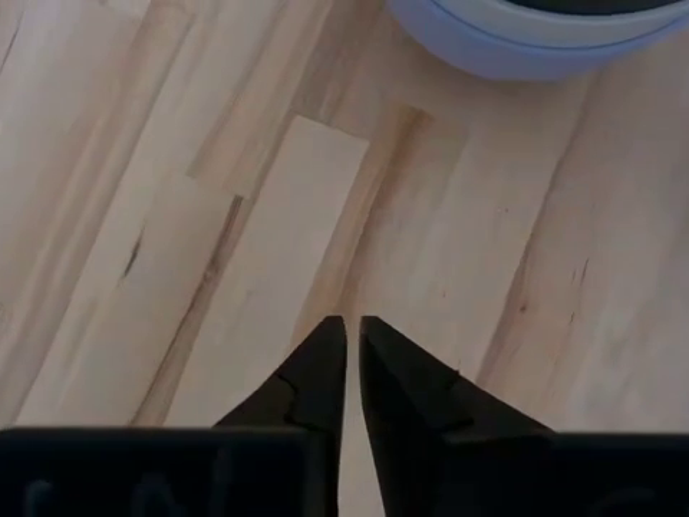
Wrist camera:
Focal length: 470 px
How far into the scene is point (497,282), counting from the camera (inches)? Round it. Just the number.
9
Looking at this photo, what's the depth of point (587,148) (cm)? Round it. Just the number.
25
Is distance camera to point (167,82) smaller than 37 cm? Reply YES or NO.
YES
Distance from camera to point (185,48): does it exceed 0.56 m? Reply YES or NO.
NO
